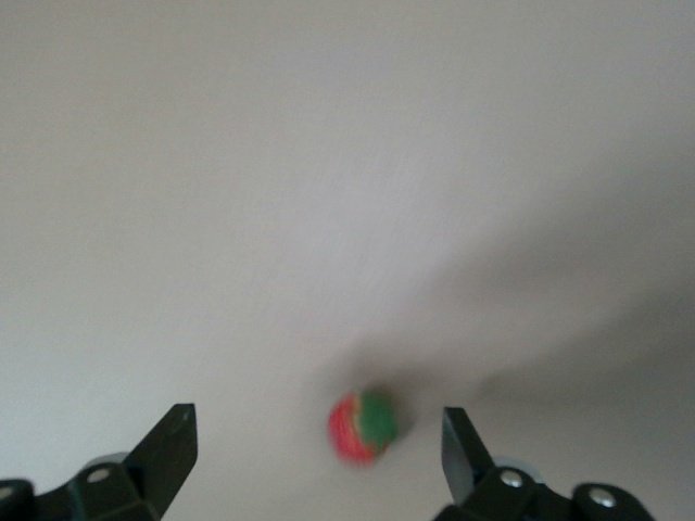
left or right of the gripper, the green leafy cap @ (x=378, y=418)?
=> right
